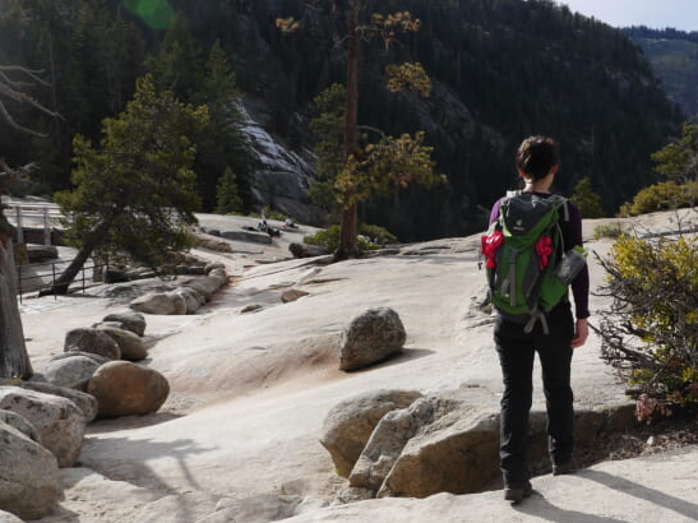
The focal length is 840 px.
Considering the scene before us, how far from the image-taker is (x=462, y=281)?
55.0 feet

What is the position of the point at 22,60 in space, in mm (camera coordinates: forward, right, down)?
(71909, -25930, -16150)

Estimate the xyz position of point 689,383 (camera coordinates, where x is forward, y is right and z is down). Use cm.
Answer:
(552, 233, 84)

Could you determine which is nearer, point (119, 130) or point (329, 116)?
point (119, 130)

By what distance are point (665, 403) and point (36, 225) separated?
37363mm

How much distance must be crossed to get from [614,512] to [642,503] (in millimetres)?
197

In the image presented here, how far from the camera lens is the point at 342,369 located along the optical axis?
12.1 metres

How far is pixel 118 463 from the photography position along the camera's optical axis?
9.08 metres

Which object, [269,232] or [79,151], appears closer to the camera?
[79,151]

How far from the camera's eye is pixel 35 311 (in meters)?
21.8

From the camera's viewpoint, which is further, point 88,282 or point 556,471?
point 88,282

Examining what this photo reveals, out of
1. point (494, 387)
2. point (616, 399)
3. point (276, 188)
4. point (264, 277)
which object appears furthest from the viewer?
point (276, 188)

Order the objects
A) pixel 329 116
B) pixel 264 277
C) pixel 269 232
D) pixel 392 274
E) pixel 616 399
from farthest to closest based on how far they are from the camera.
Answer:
pixel 329 116, pixel 269 232, pixel 264 277, pixel 392 274, pixel 616 399

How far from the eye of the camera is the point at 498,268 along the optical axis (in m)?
4.56

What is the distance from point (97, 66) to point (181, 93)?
22.5ft

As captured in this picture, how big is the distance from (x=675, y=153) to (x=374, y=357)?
1498 inches

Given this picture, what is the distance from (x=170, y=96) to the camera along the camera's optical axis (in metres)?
27.7

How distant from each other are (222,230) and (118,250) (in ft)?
42.5

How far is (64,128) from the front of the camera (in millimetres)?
66953

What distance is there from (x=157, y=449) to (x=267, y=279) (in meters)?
16.0

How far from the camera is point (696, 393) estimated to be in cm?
546

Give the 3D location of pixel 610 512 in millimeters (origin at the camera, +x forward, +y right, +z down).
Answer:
(4234, 1355, 1304)

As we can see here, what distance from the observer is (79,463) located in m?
9.25
